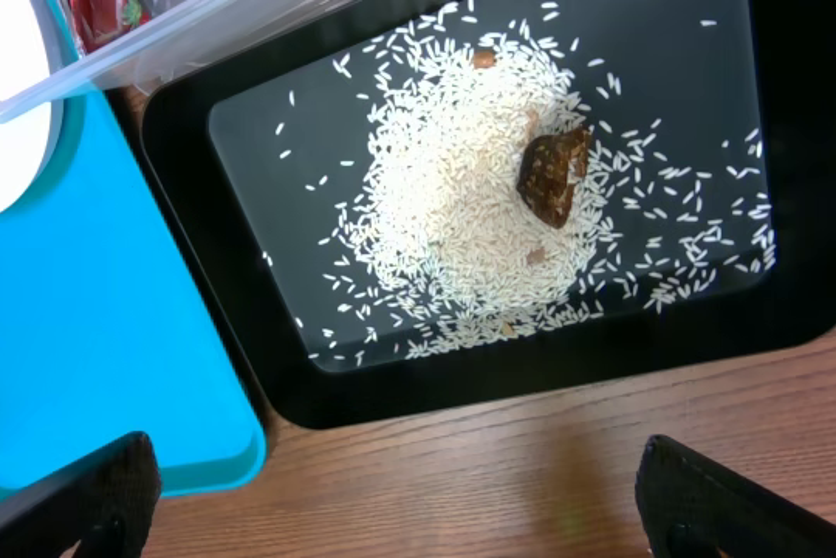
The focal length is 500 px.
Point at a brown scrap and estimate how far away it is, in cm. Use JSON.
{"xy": [556, 155], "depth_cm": 21.3}
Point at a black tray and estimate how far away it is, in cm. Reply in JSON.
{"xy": [768, 315], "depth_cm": 23.4}
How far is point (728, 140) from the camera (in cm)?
21.8
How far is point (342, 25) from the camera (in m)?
0.224
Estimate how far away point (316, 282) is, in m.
0.283
